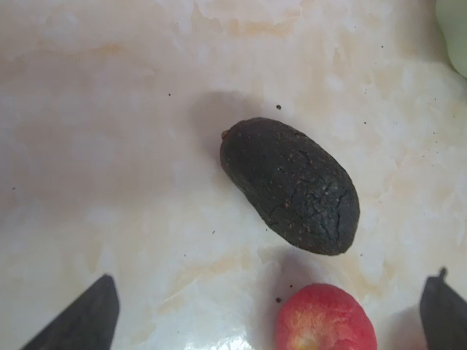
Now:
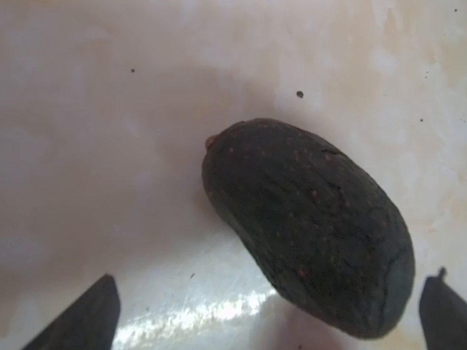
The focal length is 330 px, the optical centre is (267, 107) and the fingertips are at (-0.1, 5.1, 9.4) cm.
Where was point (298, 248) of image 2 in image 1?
[284, 189]
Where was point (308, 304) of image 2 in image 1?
[292, 228]
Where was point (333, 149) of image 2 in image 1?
[301, 133]
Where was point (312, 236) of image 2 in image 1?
[291, 181]
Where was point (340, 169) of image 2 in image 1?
[306, 143]
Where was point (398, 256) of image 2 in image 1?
[345, 194]
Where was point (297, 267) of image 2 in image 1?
[284, 202]
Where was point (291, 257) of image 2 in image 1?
[280, 196]
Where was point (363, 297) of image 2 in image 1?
[325, 218]
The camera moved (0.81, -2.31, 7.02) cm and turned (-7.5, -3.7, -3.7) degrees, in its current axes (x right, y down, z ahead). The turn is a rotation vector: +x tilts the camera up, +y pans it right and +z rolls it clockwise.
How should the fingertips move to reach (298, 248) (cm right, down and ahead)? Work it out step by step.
In image 1: (284, 189)
Lens distortion: small
Without the rotation = (284, 189) rotated by (7.5, 3.7, 3.7) degrees = (301, 146)
Parallax in y = 146 - 248 = -102 px
Pixels from centre = 146 - 107 = 39 px
Depth = (focal length * move down - pixels from centre * move ahead) / parallax = (330 * (-2.31) - 39 * 7.02) / (-102) = (-762.3 - 273.78) / (-102) = -1036.08 / (-102) = 10.2 cm
Right of the camera: about 0.9 cm
Down from the camera: about 4.1 cm
From the fingertips = (right, down, depth) - fingertips = (0.9, 4.1, 10.2) - (-0.1, 5.1, 9.4) = (1.0, -1.0, 0.8) cm
Between the fingers? maybe
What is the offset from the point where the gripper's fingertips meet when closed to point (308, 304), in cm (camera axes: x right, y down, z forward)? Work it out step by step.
In image 1: (292, 228)
Lens distortion: small
Without the rotation = (292, 228) rotated by (7.5, 3.7, 3.7) degrees = (306, 184)
Parallax in y = 184 - 304 = -120 px
Pixels from centre = 184 - 107 = 77 px
Depth = (focal length * move down - pixels from centre * move ahead) / parallax = (330 * (-2.31) - 77 * 7.02) / (-120) = (-762.3 - 540.54) / (-120) = -1302.84 / (-120) = 10.9 cm
Right of the camera: about 1.3 cm
Down from the camera: about 6.2 cm
From the fingertips = (right, down, depth) - fingertips = (1.3, 6.2, 10.9) - (-0.1, 5.1, 9.4) = (1.4, 1.1, 1.5) cm
Between the fingers? maybe
